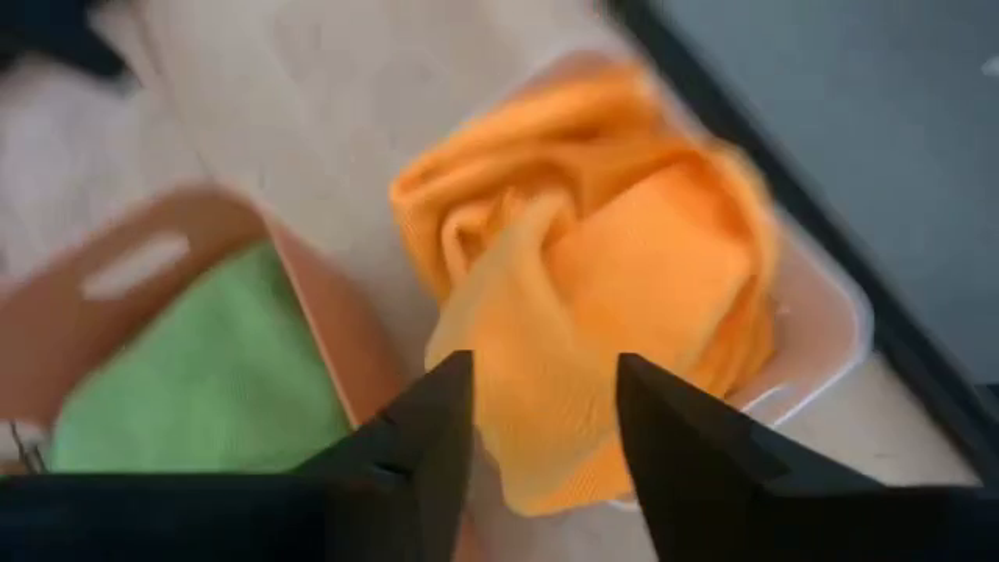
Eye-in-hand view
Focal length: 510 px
I need the green towel at (x=209, y=398) lined up with the gripper without moving the gripper. Should I move it left or right, as it appears in the image?
(1) left
(2) right
Answer: 2
Which way along the image's horizontal axis does the green towel at (x=209, y=398) need to go to meet the yellow towel at (x=573, y=166)? Choose left or right.
(1) left
(2) right
Answer: 2
Image-space vertical direction needed to move the green towel at (x=209, y=398) onto the yellow towel at (x=573, y=166): up or down?
(1) down
(2) up
Answer: 2
